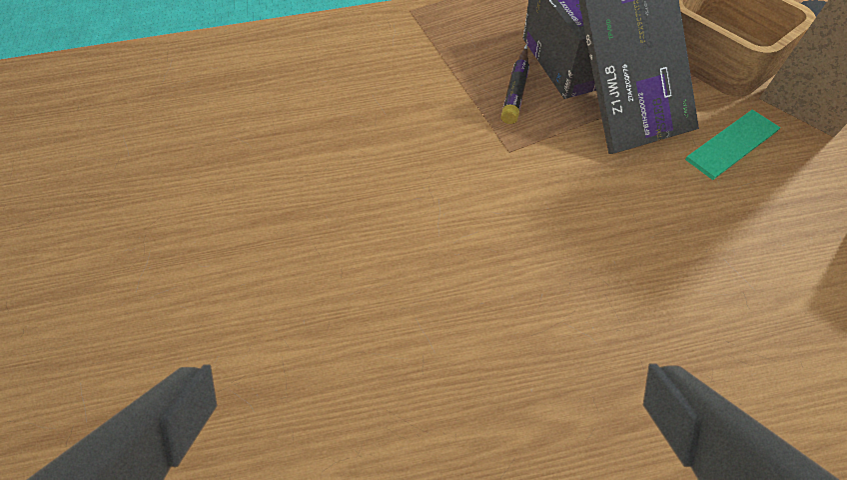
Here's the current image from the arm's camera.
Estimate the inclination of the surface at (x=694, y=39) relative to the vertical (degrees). 0 degrees.
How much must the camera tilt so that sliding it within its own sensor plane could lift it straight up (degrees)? 59 degrees.
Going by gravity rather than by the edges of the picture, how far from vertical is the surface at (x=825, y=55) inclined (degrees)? 0 degrees.
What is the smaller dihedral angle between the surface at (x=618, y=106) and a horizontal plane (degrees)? 41 degrees.
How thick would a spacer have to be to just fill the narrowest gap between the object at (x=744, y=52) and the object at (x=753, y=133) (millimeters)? 21 millimetres.
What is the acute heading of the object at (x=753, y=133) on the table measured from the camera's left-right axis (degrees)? 36 degrees.
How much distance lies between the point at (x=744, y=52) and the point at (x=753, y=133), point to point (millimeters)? 72 millimetres.
